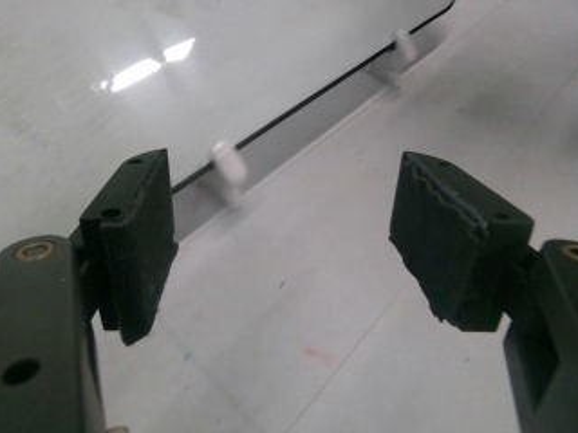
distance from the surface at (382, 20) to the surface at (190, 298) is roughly 22.0 centimeters
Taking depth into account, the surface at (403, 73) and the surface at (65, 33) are 24.6 centimeters apart.
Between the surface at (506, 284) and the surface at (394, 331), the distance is 11.1 centimeters.
